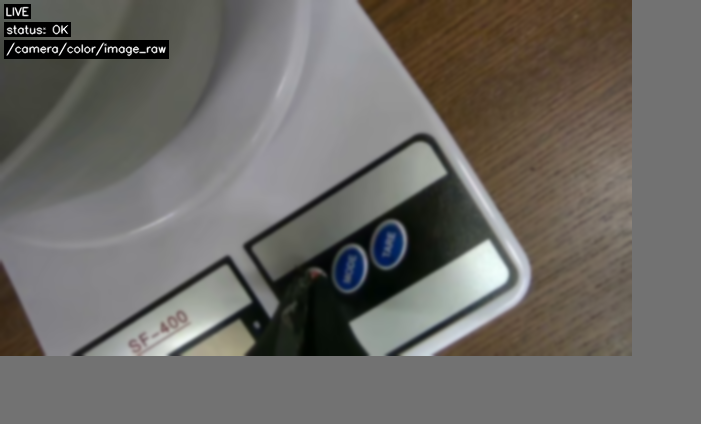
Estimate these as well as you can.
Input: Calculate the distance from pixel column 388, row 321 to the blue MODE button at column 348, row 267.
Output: ~2.1 cm
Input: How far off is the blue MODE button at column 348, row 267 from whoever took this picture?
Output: The camera is 10.1 cm from the blue MODE button at column 348, row 267.
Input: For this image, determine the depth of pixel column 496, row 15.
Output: Estimated at 11.9 cm.
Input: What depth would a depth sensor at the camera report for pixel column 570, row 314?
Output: It's 10.9 cm away.
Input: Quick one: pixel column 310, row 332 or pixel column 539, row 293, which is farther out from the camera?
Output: Pixel column 539, row 293 is further away.
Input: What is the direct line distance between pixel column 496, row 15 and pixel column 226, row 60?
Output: Close to 10.2 cm.
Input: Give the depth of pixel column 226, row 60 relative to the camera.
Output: Looks like 8.9 cm.
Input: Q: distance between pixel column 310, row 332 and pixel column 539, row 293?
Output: About 9.3 cm, straight-line.
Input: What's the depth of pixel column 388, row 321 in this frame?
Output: About 10.1 cm.
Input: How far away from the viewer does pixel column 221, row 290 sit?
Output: Close to 10.3 cm.
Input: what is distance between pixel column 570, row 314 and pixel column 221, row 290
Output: approx 11.8 cm
